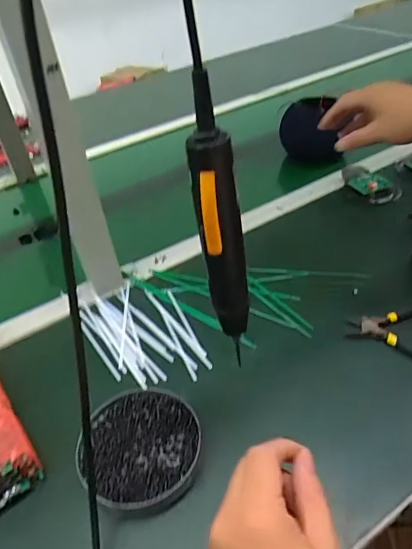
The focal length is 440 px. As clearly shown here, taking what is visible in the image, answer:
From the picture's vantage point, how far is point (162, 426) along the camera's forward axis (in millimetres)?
421

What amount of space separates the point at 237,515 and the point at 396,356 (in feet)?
0.945

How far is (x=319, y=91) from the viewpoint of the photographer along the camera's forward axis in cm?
124.2

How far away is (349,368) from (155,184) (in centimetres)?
47.6

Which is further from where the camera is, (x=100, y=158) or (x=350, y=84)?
(x=350, y=84)

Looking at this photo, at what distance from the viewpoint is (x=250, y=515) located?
25.7 centimetres

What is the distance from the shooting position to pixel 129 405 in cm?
44.1

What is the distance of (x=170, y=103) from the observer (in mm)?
1061

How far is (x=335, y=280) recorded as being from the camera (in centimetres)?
57.9

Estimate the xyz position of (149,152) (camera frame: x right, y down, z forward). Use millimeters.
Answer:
(-129, -280, 1001)

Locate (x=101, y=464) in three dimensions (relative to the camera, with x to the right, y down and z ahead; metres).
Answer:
(-0.095, 0.172, 0.396)

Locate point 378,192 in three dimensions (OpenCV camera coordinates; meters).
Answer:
(0.277, -0.132, 0.704)

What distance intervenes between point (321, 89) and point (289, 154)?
0.475m

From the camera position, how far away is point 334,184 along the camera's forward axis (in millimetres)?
739

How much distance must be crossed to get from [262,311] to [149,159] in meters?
0.602

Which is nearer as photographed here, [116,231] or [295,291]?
[295,291]

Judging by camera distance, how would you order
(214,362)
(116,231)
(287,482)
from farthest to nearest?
(116,231), (214,362), (287,482)

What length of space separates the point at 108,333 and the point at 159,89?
0.687 metres

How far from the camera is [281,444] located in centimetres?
30.7

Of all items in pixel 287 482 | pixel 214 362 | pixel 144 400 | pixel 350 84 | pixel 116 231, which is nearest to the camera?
pixel 287 482

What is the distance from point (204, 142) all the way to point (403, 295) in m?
0.368

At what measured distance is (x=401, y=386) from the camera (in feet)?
1.505

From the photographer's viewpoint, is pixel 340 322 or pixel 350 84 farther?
pixel 350 84
